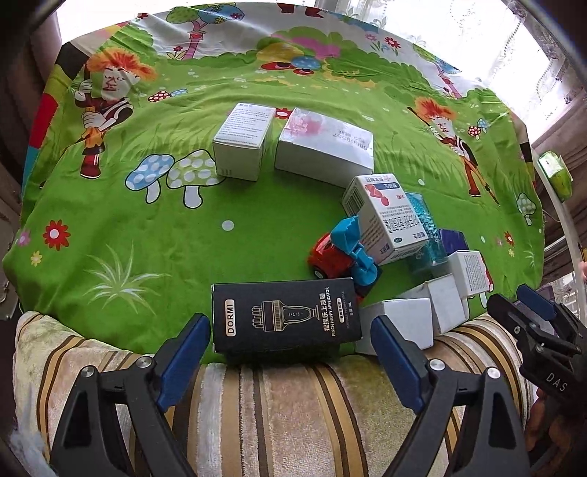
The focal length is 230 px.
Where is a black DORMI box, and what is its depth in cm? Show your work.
Pixel: (270, 315)
Endpoints: (285, 281), (288, 349)
Size in pixels = sqrt((288 - 285)^2 + (349 - 281)^2) = 68 px
Physical size: about 3.7 cm
Depth = focal length * physical size / size in pixels = 230 * 3.7 / 68 = 12.5 cm
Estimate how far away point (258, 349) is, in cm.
11.0
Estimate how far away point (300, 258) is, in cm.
17.4
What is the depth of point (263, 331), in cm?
11.3
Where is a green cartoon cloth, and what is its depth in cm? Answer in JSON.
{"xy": [133, 224], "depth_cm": 15.8}
